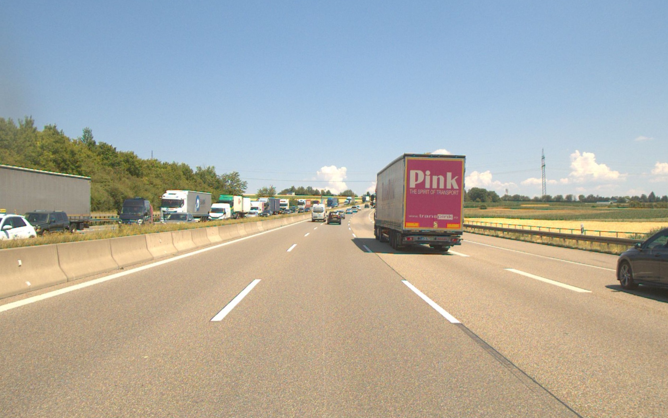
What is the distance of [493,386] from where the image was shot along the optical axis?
597 cm

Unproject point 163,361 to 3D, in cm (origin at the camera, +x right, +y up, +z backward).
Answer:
(-181, -154, -678)

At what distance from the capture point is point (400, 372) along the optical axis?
6.41 meters

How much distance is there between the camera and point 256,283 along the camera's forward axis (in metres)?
14.6

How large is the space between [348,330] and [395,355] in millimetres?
1719

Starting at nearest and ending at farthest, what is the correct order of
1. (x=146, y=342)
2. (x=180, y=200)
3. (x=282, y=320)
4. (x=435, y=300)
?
(x=146, y=342)
(x=282, y=320)
(x=435, y=300)
(x=180, y=200)

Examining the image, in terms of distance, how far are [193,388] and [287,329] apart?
309cm

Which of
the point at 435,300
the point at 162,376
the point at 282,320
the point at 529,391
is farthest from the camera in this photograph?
the point at 435,300

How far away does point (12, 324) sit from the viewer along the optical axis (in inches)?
349

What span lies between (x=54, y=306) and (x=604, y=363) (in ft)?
27.7

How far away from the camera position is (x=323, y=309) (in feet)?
35.3

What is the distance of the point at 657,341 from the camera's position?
27.0ft

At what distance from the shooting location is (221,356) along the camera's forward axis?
23.0 ft

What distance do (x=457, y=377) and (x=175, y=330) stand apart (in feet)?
13.1

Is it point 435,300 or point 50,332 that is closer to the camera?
point 50,332

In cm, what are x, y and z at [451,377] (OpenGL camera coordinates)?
(115, -156, -622)

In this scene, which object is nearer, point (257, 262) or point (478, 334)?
point (478, 334)

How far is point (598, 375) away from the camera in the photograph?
6.40 metres

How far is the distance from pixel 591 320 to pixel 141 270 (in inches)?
469

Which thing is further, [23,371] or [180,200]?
[180,200]

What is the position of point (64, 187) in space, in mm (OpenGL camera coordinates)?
(-18313, 1366, -43547)

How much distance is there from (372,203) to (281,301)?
2997 centimetres

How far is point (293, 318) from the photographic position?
31.9 ft
